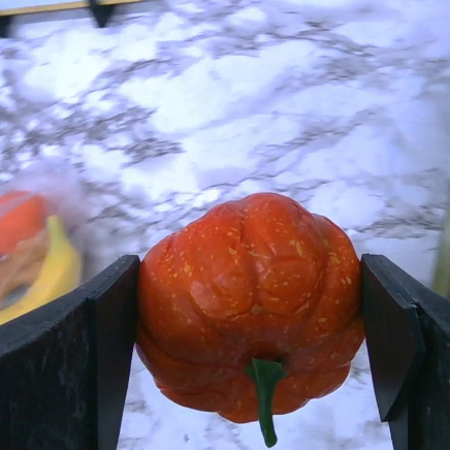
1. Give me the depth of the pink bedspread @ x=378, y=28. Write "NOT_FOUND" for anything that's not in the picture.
NOT_FOUND
2. Measure the width of the orange toy pumpkin @ x=250, y=304 from the image. Write "NOT_FOUND" for anything that's not in the picture.
Approx. 6.3 centimetres
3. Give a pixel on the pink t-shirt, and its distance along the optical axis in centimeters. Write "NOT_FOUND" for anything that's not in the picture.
NOT_FOUND
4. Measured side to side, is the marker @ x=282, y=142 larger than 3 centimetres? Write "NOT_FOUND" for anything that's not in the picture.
NOT_FOUND
